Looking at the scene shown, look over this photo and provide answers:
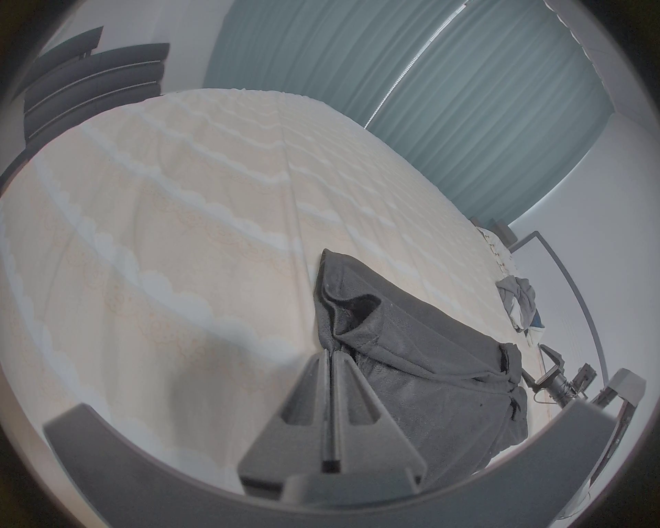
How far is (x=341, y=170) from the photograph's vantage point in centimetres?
30.7

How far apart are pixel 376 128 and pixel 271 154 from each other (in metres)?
1.380

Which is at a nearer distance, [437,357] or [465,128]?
[437,357]

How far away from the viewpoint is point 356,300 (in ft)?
0.414

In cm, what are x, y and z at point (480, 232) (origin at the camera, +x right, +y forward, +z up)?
(124.1, 116.9, 25.8)

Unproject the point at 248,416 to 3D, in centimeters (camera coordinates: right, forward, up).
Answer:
(-4.2, 7.1, -8.1)

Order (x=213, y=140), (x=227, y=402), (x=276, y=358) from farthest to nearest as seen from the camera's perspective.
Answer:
(x=213, y=140) > (x=276, y=358) > (x=227, y=402)

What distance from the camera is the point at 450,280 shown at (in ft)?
0.984

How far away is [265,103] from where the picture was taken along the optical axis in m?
0.351

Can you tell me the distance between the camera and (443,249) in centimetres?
36.8

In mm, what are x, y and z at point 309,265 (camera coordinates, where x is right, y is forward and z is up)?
(-16, 148, -1)

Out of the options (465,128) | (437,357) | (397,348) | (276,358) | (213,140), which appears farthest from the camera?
(465,128)

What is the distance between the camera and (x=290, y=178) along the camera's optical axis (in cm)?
20.3

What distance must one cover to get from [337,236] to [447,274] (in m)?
0.251

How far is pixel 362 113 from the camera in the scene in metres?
1.107

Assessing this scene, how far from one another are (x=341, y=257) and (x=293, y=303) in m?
0.060

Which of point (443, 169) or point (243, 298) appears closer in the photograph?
point (243, 298)

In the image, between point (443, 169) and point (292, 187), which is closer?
point (292, 187)

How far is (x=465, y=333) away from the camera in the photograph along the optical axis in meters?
0.208

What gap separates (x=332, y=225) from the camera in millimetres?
196

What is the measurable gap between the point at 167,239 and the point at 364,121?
155.8 cm

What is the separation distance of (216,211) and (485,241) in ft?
5.291
